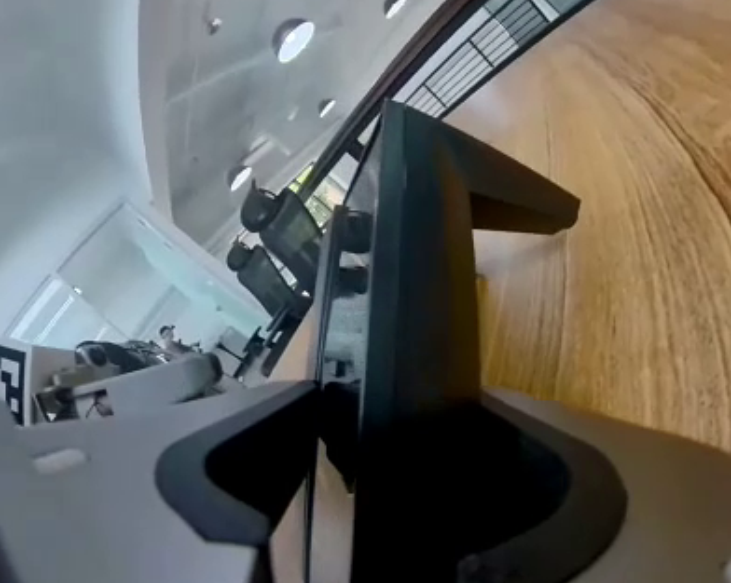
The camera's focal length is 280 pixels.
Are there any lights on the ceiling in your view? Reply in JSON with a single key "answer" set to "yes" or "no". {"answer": "yes"}
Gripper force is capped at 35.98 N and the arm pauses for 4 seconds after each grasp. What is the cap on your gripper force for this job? My gripper force is capped at 35.98 N.
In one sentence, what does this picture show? It shows a tilted wrist-camera view of an office-like room, with a dark angular object between your gripper's jaws and a wood-grain surface beside it.
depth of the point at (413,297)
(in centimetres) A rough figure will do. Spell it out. Seven centimetres.
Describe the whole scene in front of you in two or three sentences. The view is tilted sharply, with a wood-grain surface on the right and a dark, angular object between the gripper's two jaws. On the left are black office chairs, white walls and some cluttered equipment. Round lights shine from the ceiling at the top.
